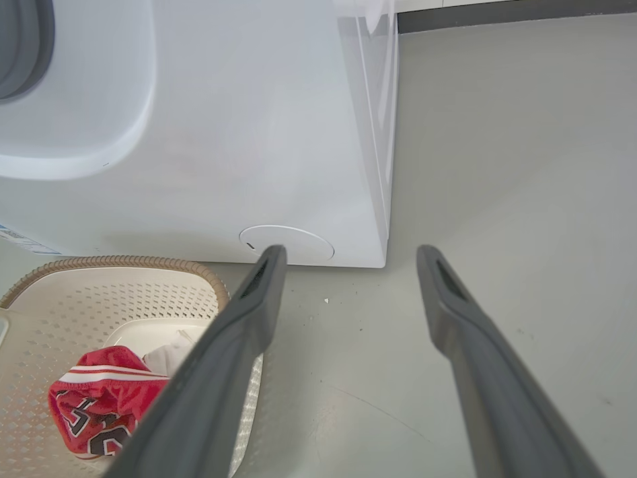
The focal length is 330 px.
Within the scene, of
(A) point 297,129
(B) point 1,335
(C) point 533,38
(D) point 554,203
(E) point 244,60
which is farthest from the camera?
(C) point 533,38

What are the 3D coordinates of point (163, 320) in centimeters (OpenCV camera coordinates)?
(-22.1, 11.5, 48.9)

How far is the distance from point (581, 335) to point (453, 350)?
0.394 meters

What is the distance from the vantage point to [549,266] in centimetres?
39.9

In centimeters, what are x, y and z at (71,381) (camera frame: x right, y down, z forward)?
(-27.3, 15.7, 37.8)

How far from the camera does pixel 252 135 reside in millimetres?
244

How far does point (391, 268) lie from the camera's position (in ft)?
1.496

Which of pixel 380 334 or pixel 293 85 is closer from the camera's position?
pixel 293 85

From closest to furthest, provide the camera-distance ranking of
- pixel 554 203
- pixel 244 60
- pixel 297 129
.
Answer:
pixel 244 60
pixel 297 129
pixel 554 203

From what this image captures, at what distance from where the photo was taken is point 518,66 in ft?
1.914

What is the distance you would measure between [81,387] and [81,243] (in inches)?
8.86

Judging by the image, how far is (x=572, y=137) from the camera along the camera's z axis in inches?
18.88

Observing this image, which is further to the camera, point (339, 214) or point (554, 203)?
point (554, 203)

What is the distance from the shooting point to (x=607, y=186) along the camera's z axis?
0.427 metres

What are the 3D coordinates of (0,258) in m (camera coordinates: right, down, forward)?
(-0.624, 0.038, 0.673)

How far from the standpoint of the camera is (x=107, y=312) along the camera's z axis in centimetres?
48.2

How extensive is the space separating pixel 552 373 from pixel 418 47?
2.167 ft

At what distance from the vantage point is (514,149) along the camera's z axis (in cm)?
49.8

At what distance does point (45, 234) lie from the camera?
0.503 m

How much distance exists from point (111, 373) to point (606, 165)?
700mm

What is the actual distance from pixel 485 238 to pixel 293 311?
28.5cm

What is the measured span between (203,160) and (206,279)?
0.407ft

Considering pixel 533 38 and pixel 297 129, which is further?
pixel 533 38
